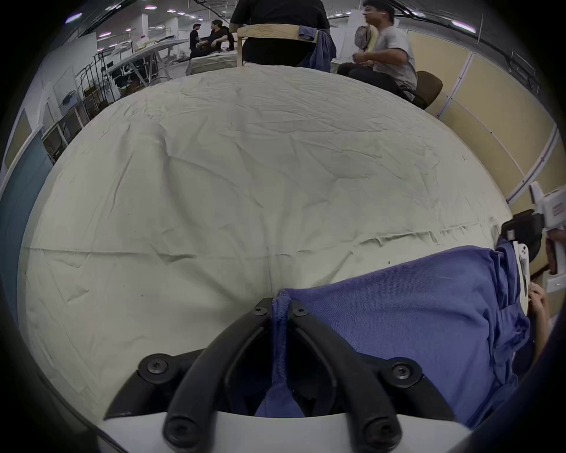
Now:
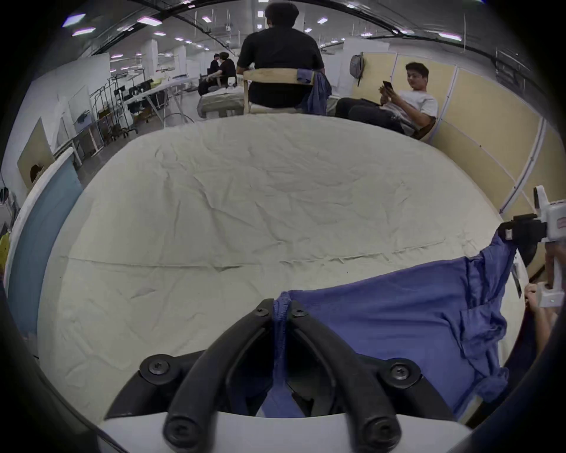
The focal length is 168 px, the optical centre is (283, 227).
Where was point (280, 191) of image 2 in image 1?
[275, 131]
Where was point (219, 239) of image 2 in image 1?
[172, 200]
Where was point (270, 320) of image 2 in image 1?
on the gripper
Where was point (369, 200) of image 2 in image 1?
[398, 157]
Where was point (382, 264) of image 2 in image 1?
[427, 247]
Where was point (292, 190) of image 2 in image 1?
[293, 131]
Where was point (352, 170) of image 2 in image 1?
[371, 121]
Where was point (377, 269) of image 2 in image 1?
[422, 254]
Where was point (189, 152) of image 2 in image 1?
[161, 101]
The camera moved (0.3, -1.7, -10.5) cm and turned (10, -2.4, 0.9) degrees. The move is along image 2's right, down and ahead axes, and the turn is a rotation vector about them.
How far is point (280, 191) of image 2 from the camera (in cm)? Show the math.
Same point in image 1: (275, 131)
Lens distortion: too large to triangulate
Depth by eye ≈ 30.7 cm
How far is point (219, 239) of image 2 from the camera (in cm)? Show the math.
Same point in image 1: (172, 200)
Lens distortion: too large to triangulate
Depth by eye ≈ 23.5 cm
